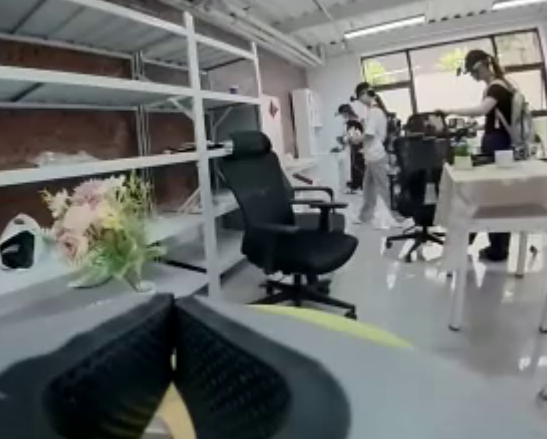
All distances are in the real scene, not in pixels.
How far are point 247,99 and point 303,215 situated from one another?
1.134 meters

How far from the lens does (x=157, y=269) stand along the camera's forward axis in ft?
7.571

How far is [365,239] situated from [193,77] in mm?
2424

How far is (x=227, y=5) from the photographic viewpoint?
2.882 meters

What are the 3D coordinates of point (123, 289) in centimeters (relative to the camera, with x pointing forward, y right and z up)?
(191.4, -97.8, -51.7)

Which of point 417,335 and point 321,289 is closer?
point 417,335

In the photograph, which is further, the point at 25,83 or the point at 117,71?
the point at 117,71

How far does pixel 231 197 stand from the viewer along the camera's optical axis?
260.9cm

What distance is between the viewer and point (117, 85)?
1326mm

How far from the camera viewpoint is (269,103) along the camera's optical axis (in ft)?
10.273

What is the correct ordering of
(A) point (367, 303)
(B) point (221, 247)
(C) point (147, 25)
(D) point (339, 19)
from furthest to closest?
1. (D) point (339, 19)
2. (B) point (221, 247)
3. (A) point (367, 303)
4. (C) point (147, 25)

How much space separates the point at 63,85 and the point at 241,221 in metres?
2.145

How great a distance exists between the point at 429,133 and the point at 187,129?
2.178 meters

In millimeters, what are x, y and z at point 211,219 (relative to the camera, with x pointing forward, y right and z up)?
(2188, -437, -7)

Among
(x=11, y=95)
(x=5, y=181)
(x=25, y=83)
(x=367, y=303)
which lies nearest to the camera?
(x=5, y=181)

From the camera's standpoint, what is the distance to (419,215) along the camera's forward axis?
269.5 centimetres

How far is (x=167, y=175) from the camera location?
105.01 inches

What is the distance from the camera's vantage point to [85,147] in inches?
73.77

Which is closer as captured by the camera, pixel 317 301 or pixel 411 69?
pixel 317 301

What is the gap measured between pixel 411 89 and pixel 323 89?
163.6cm

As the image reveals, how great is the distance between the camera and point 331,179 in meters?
5.689

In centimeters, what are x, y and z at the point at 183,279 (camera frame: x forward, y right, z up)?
(216.2, -62.5, -45.1)

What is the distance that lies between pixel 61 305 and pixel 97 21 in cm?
181.0
